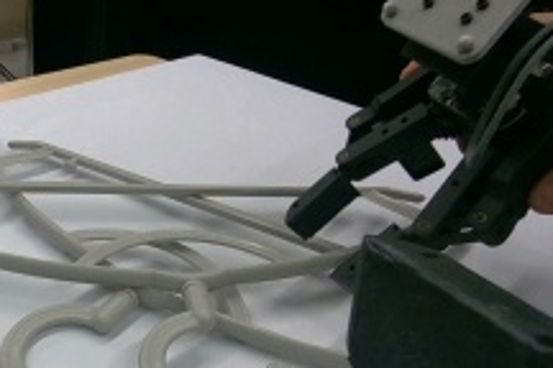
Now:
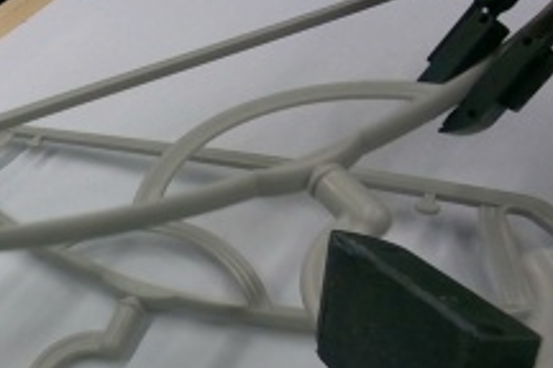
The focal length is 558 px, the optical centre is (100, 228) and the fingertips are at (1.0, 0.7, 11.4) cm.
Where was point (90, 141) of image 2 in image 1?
[118, 174]
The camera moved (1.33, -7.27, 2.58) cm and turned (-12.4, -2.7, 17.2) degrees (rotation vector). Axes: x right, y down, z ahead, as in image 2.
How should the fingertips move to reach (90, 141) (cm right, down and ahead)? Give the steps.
Same point in image 1: (118, 174)
Lens distortion: small
Without the rotation = (118, 174) rotated by (12.4, 2.7, -17.2) degrees = (109, 42)
Shift in y = 42 - 141 = -99 px
Pixels from centre = 42 - 228 = -186 px
Depth = (focal length × move down - pixels from centre × move ahead) / shift = (558 × (-7.27) - (-186) × 2.58) / (-99) = (-4056.66 - (-479.88)) / (-99) = -3576.78 / (-99) = 36.1 cm
Right of the camera = (x - centre x) × depth / focal length = (90 - 100) × 36.1 / 558 = -0.6 cm
Down from the camera = (y - centre y) × depth / focal length = (141 - 228) × 36.1 / 558 = -5.6 cm
From the fingertips = (right, down, depth) - fingertips = (-0.6, -5.6, 36.1) - (1.0, 0.7, 11.4) = (-1.6, -6.3, 24.7) cm
Between the fingers? no
